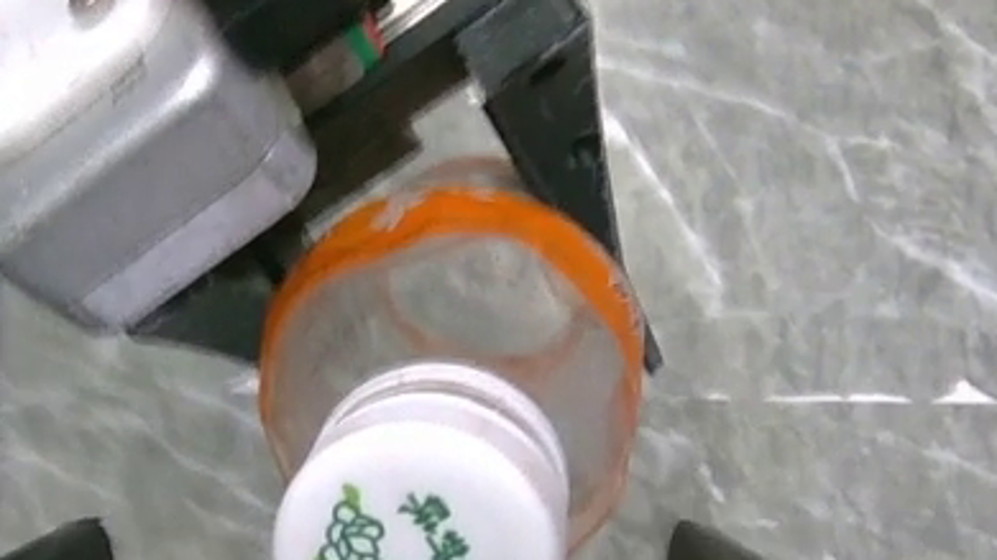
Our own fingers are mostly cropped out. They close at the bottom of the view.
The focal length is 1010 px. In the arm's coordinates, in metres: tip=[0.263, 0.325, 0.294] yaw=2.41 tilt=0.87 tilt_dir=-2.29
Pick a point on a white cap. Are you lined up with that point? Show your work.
White cap: at (423, 515)
Spot straight below the gripper: (386, 545)
Gap right in the image ≈ 0.006 m
Gap up in the image ≈ 0.010 m
Image right, in the arm's axes = (cos(yaw), sin(yaw)) = (cos(2.41), sin(2.41)) = (-0.744, 0.668)
Image up, in the arm's axes = (-sin(yaw), cos(yaw)) = (-0.668, -0.744)
Move = gap right × image right + gap up × image up = 0.006 × (-0.744, 0.668) + 0.010 × (-0.668, -0.744) = (-0.011, -0.003) m
Target = tip + move = (0.263, 0.325) + (-0.011, -0.003) = (0.252, 0.322) m
Length of the move = √((-0.011)² + (-0.003)²) = 0.011 m
Lined up (within 0.02 m)? 0.011 < 0.02, so yes
